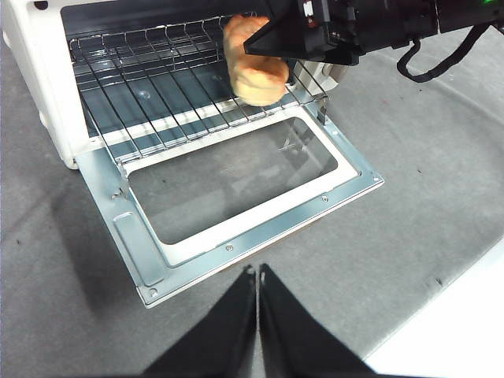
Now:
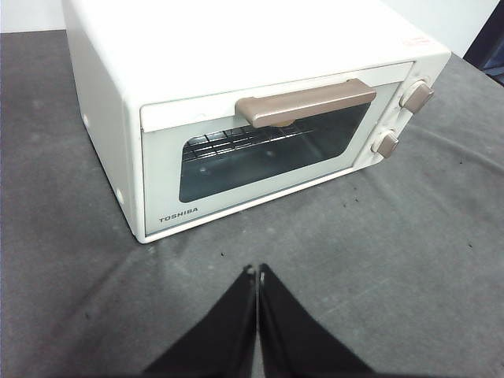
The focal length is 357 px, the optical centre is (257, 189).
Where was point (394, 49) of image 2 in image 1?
out of view
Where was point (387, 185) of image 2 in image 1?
[341, 112]
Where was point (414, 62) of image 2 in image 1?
out of view
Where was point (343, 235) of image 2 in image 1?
[292, 161]
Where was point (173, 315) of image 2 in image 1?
[110, 240]
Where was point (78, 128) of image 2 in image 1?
[6, 51]
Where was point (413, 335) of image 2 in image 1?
[353, 253]
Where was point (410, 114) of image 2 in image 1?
hidden
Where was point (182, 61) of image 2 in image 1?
out of view
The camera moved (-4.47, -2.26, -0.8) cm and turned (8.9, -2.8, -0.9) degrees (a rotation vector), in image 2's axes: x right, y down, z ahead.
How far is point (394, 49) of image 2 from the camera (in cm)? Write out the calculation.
Match in image 1: out of view, so can't triangulate
Depth by eye ≈ 36.6 cm
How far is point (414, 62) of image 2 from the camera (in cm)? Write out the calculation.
Match in image 1: out of view, so can't triangulate
Depth by eye ≈ 37.7 cm
